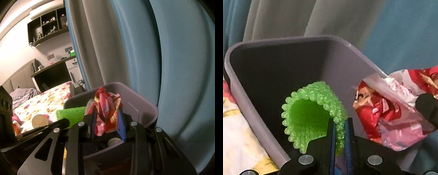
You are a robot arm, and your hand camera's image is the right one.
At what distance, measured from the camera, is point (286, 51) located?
10.63 inches

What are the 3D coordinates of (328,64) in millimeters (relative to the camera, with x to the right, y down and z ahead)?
(-4, -44, 359)

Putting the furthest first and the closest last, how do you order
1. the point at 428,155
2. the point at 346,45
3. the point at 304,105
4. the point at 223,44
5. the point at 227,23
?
the point at 223,44 → the point at 227,23 → the point at 346,45 → the point at 428,155 → the point at 304,105

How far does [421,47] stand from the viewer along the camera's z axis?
0.26 metres

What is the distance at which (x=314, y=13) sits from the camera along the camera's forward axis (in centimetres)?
32.3

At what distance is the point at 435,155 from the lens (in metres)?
0.25

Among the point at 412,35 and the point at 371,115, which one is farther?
the point at 412,35

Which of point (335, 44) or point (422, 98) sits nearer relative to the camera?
point (422, 98)

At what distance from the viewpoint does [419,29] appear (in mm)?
255

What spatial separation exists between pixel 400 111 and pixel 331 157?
93 millimetres

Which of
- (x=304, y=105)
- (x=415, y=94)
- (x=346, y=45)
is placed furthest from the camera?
(x=346, y=45)

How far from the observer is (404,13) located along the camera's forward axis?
27.9cm

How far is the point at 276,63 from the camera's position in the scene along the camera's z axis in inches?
10.55

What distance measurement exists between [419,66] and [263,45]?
9.25 inches

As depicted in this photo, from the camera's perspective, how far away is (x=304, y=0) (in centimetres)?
34.1

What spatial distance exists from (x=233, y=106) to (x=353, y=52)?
0.23m

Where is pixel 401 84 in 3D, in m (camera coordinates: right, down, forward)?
(0.065, -0.003, 0.161)

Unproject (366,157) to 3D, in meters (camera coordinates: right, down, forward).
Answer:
(0.016, 0.032, 0.079)

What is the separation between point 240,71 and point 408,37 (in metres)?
0.26

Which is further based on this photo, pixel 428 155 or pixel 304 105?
pixel 428 155

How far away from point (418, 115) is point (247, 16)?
0.46 m

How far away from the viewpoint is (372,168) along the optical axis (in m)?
0.07

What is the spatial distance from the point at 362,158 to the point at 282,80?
0.25 metres
